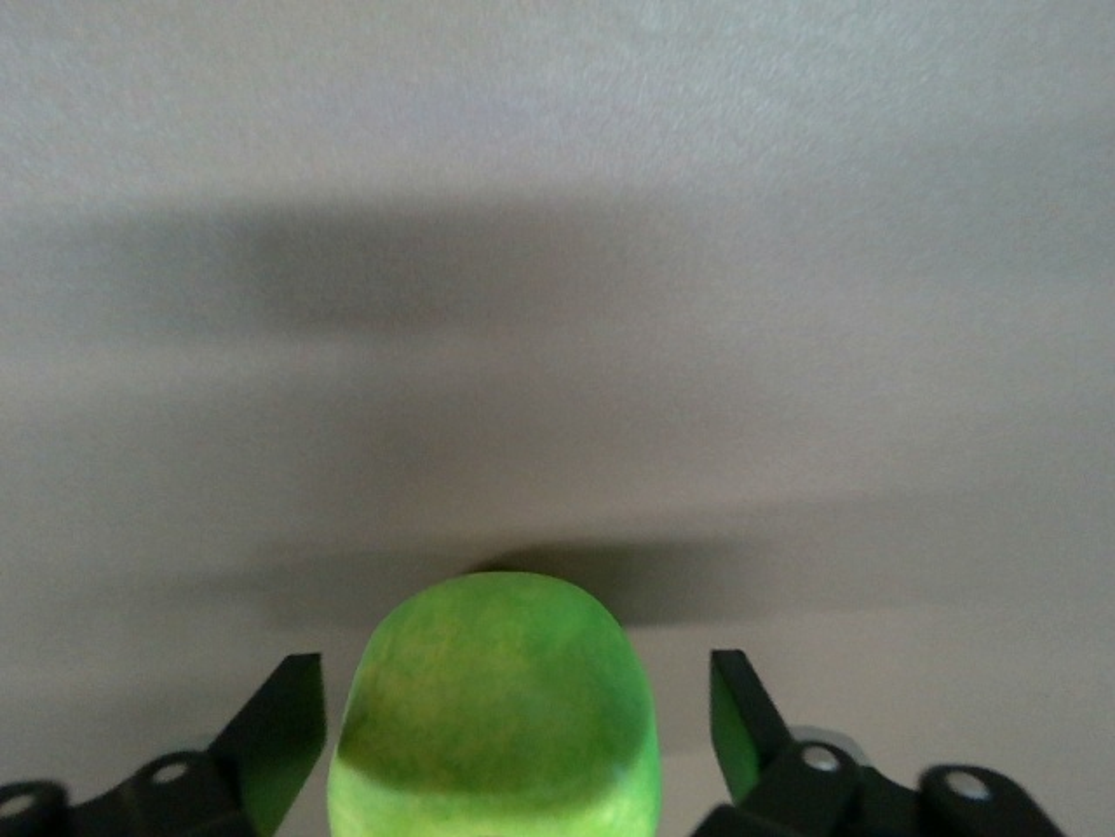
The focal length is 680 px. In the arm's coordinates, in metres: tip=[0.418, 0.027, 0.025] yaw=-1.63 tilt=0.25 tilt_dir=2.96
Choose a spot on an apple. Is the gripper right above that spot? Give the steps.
Apple: pixel (499, 707)
Spot straight below the gripper: (517, 666)
Gap right in the picture ≈ -0.001 m
Gap up in the picture ≈ 0.014 m, after correcting for the viewing angle (in raw pixels, the point is below the landing spot)
Picture right, in the arm's axes = (cos(yaw), sin(yaw)) = (cos(-1.63), sin(-1.63)) = (-0.059, -0.998)
Picture up, in the arm's axes = (-sin(yaw), cos(yaw)) = (0.998, -0.059)
Move = gap right * picture right + gap up * picture up = -0.001 * (-0.059, -0.998) + 0.014 * (0.998, -0.059) = (0.014, 0.000) m
New position = tip + move = (0.418, 0.027) + (0.014, 0.000) = (0.432, 0.027) m
Length of the move = sqrt(0.014^2 + 0.000^2) = 0.014 m
Lined up (within 0.02 m)? 0.014 < 0.02, so yes
